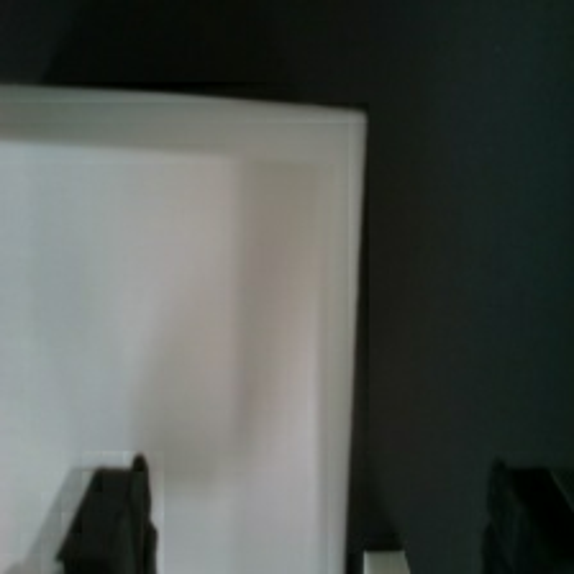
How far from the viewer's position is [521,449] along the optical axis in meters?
0.203

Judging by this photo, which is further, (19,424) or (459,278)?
(459,278)

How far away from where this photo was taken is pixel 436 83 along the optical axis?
7.02 inches

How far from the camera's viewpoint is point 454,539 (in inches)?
8.19

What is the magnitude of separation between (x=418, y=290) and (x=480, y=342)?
0.112 ft

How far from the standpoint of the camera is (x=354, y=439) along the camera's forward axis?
0.199 meters

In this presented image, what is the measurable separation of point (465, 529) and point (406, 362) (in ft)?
0.200

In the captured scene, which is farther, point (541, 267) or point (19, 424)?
point (541, 267)

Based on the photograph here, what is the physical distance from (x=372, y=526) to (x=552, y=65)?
0.147 meters

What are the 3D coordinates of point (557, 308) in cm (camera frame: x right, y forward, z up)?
(12.8, 19.5, -0.7)

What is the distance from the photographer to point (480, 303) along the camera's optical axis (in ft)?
0.632

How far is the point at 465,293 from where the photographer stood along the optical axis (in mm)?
191

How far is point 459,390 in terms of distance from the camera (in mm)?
198

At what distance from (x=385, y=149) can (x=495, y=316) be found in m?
0.071

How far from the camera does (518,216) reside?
0.188 meters

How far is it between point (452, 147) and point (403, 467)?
90mm

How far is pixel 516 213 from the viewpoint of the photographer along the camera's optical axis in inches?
7.39

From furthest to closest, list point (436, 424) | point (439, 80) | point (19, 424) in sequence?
point (436, 424) → point (439, 80) → point (19, 424)

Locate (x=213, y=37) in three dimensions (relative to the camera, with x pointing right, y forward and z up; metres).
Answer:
(-0.033, 0.171, 0.058)

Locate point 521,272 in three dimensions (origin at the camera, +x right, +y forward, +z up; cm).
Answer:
(10.8, 19.1, 0.3)

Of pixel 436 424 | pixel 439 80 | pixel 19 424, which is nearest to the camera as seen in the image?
pixel 19 424

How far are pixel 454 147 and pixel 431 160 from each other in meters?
0.011

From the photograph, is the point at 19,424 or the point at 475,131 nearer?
the point at 19,424
